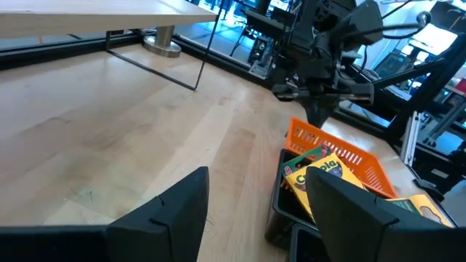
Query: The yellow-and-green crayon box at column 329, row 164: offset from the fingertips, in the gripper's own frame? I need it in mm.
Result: 97 right; 69 down; 144 forward
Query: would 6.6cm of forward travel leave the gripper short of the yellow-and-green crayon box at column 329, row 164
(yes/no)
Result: Yes.
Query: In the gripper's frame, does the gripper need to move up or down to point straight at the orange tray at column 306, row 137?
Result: down
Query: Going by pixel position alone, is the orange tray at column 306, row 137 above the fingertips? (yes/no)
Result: Yes.
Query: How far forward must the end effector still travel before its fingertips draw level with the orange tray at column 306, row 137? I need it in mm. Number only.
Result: 263
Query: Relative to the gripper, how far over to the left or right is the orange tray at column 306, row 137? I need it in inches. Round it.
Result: 4 right
